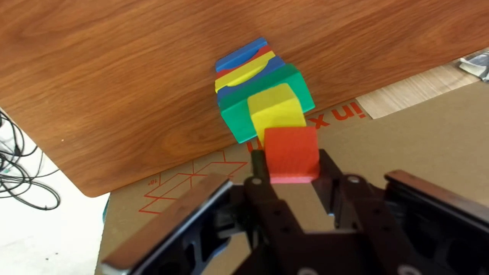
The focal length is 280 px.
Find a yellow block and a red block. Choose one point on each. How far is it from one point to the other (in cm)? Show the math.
Yellow block: at (274, 104), depth ≈ 16.8 cm
Red block: at (291, 141), depth ≈ 16.2 cm
Offset across the image ≈ 2.4 cm
Depth offset = 16.8 - 16.2 = 0.6 cm
Distance = √(offset across the image² + depth offset²) = √(2.4² + 0.6²) = 2.5 cm
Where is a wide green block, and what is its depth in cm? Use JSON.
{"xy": [233, 104], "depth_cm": 19.9}
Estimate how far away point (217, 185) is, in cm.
12.1
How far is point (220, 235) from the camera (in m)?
0.121
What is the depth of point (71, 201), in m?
1.350
